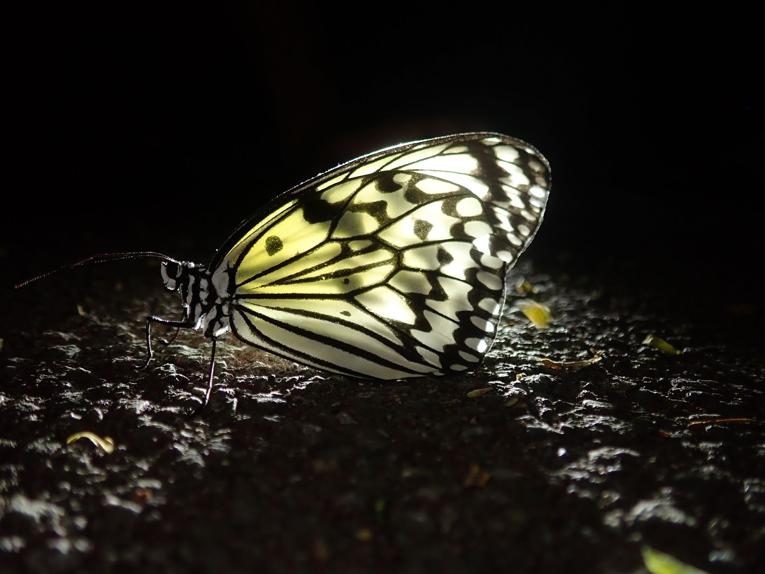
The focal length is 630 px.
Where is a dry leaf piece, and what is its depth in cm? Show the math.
Position in the image: (569, 363)
Endpoints: (537, 362), (601, 358)
Size in pixels = √((601 − 537)² + (362 − 358)²) = 64 px
Physical size ≈ 1.3 cm
Depth = focal length × physical size ÷ size in pixels = 630 × 1.3 ÷ 64 = 12.8 cm
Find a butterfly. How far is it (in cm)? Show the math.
Position in the image: (375, 262)
Endpoints: (149, 335), (543, 205)
Size in pixels = √((543 − 149)² + (335 − 205)²) = 415 px
Physical size ≈ 7.9 cm
Depth = focal length × physical size ÷ size in pixels = 630 × 7.9 ÷ 415 = 12.0 cm
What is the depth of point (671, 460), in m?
0.096
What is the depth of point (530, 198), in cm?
12.4
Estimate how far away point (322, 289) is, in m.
0.120
